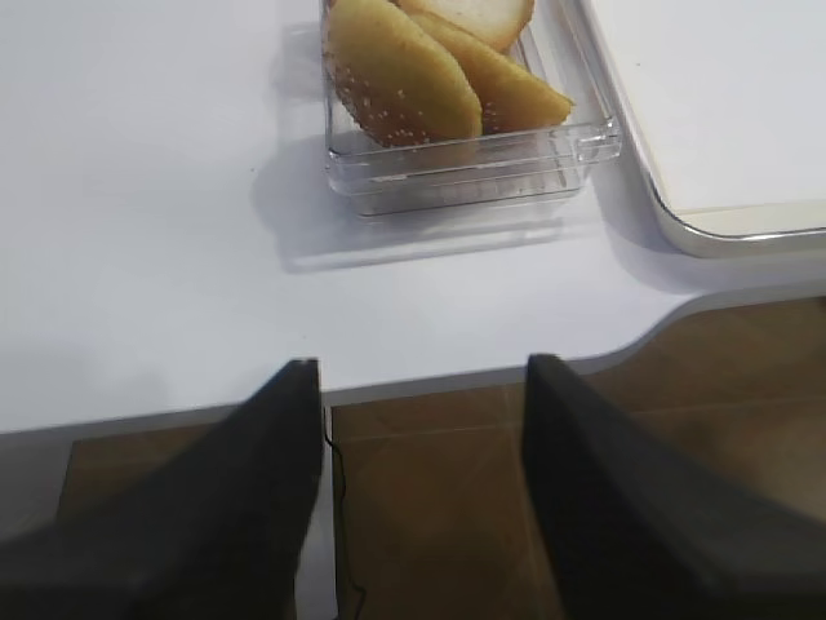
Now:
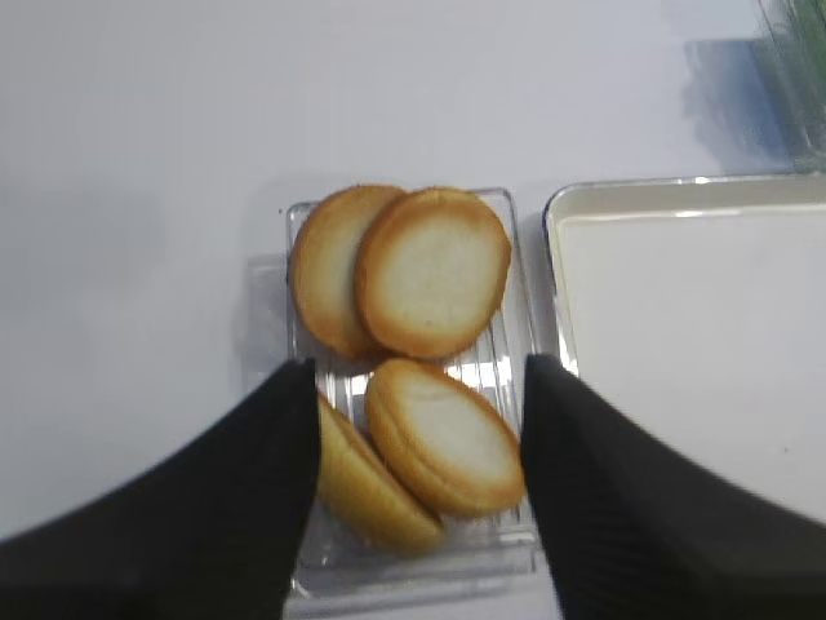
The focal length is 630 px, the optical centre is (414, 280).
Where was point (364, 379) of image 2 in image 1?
hidden
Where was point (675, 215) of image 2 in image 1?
out of view
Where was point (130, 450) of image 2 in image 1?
[172, 160]
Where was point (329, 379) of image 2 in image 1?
hidden
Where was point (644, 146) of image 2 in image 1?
out of view
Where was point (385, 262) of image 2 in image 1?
out of view
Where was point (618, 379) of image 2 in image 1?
[658, 73]
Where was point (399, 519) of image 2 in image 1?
[429, 53]
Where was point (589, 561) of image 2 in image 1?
on the gripper
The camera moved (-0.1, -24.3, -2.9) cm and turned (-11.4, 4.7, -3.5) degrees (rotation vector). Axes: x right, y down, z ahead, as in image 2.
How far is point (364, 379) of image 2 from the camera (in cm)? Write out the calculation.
Same point in image 1: hidden, so can't triangulate
Depth ≈ 37.3 cm
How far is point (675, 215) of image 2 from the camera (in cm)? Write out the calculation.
Same point in image 1: out of view, so can't triangulate
Depth ≈ 42.3 cm
